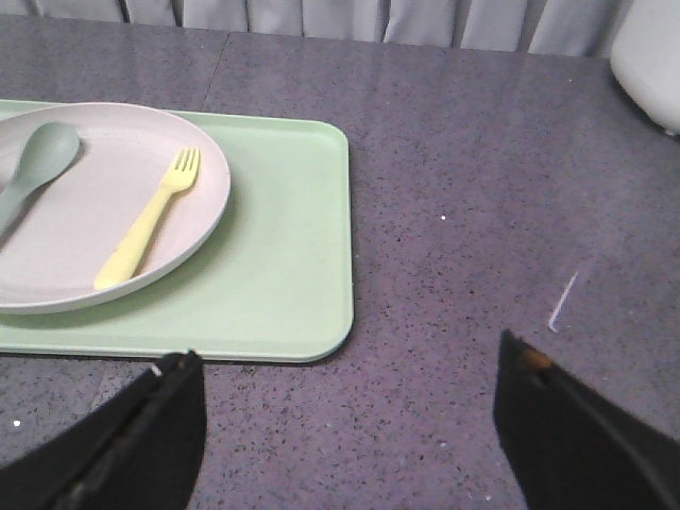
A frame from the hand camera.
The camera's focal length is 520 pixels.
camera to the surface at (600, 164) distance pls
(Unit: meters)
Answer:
0.505
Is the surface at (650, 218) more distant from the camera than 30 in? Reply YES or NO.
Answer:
NO
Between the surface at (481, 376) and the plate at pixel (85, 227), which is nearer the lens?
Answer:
surface at (481, 376)
